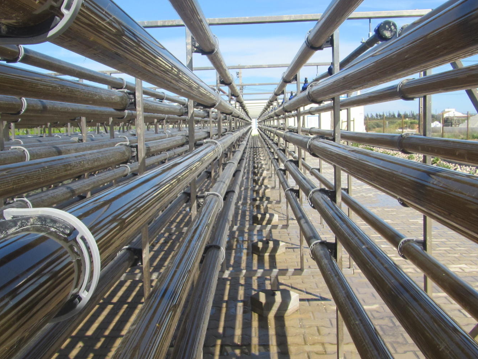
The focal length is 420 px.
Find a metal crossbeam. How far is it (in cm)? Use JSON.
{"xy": [286, 17], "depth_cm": 159.6}
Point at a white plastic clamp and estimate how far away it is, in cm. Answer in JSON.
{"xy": [84, 248], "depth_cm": 31.5}
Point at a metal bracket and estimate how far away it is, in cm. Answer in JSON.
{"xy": [49, 228], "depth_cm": 31.0}
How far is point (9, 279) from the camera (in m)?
0.27
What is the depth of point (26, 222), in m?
0.31
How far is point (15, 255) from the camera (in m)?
0.28
